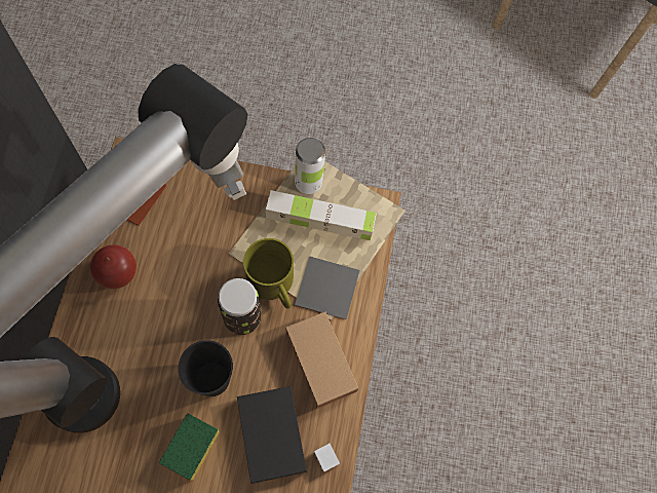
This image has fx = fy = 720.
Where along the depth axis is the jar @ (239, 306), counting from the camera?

Depth: 1.162 m.

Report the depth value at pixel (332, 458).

1.194 m or so.

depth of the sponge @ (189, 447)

1.176 m, roughly.

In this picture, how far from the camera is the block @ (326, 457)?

1.194 m from the camera.

